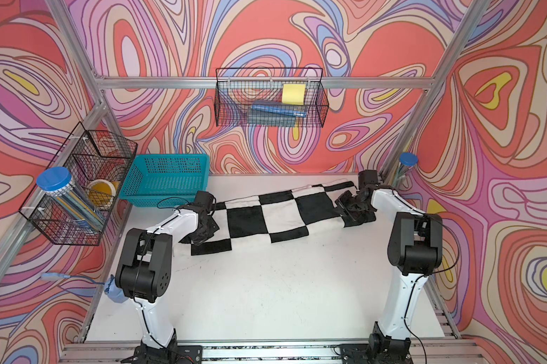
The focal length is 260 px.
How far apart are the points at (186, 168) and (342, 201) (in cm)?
70.0
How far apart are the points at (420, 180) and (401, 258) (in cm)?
58.1
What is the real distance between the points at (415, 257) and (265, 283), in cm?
47.3
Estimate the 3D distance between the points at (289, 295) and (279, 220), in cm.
29.4
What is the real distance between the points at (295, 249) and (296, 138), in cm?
47.9
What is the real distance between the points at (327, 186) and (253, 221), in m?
0.382
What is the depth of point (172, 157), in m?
1.175
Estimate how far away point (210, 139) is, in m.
1.117
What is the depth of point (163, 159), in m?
1.183
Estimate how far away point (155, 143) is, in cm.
112.4
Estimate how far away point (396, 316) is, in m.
0.626
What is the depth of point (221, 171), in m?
1.248
